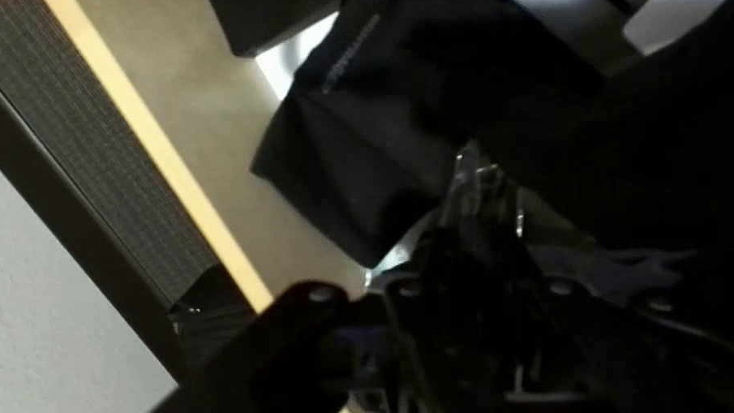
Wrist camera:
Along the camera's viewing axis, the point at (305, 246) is 27.5 centimeters out.
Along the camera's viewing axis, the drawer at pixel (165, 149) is 22.9 centimeters out.
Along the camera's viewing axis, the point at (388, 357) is 12.2 centimeters out.
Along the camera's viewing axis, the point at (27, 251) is 107.2 centimeters out.
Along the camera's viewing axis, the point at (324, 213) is 27.5 centimeters out.
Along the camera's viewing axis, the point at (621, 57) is 18.9 centimeters out.
